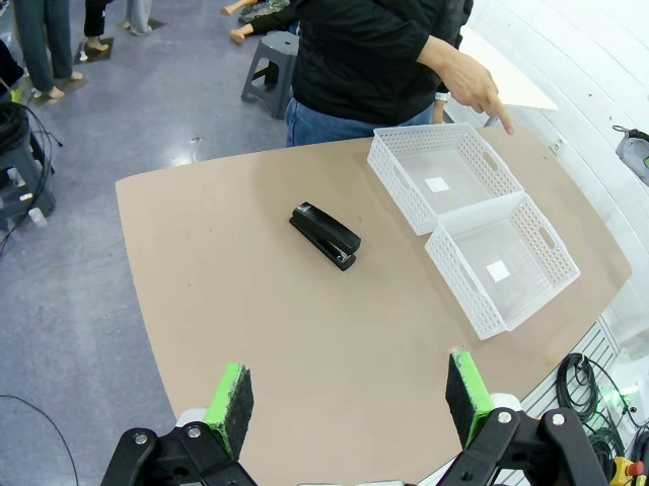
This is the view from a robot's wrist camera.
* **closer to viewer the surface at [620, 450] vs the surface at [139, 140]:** surface at [620, 450]
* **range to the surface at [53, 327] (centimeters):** 115.9
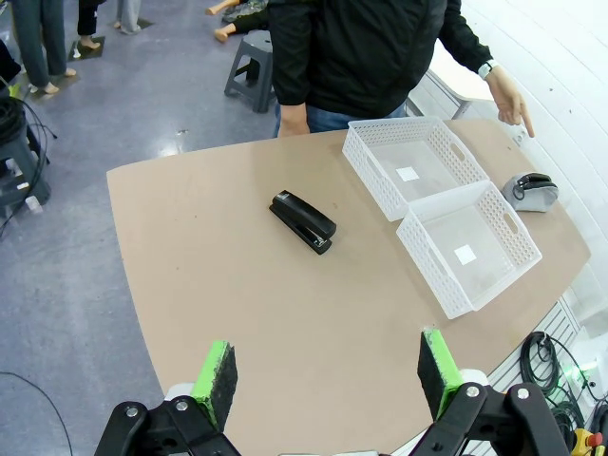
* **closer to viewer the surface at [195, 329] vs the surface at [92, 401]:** surface at [195, 329]
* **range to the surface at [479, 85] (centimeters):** 117.2
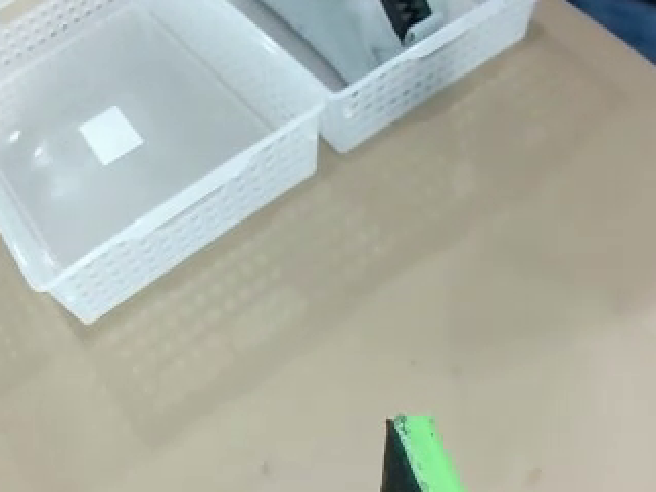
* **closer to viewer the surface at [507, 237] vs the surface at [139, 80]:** surface at [507, 237]
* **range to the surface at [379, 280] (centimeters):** 50.1
